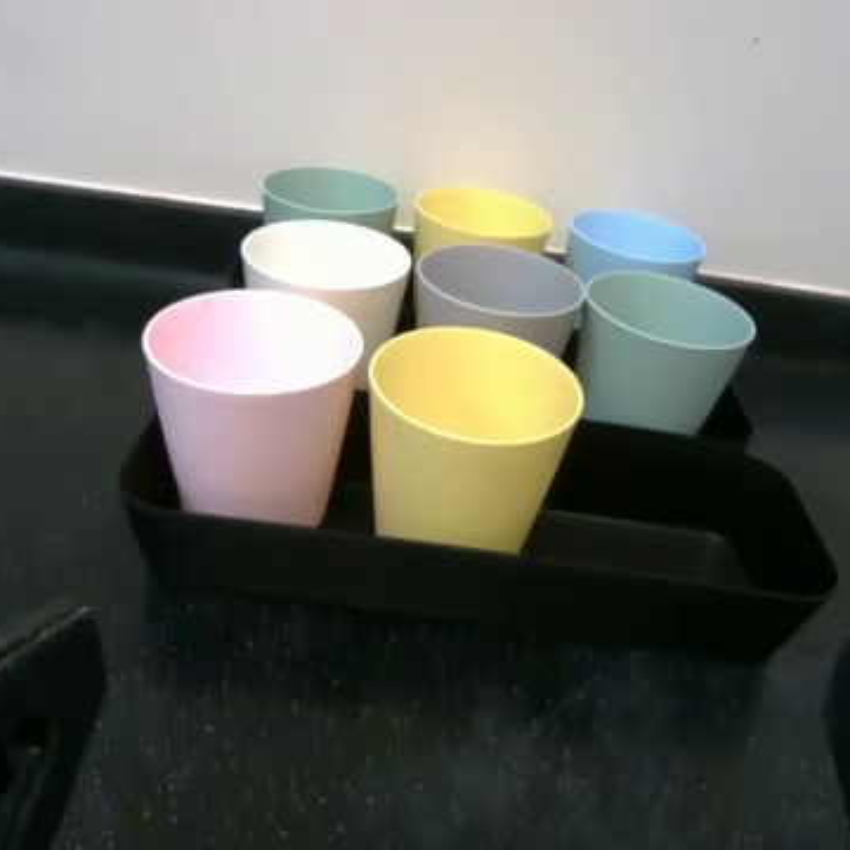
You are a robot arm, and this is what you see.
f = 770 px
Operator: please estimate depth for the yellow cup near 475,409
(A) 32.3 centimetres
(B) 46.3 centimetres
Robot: (A)
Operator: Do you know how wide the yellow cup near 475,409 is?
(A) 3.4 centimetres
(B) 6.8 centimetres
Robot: (B)
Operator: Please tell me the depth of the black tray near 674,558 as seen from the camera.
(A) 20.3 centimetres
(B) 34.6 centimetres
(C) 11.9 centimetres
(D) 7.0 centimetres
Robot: (B)
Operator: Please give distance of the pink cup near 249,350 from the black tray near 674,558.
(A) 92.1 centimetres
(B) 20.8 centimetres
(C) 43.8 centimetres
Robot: (B)
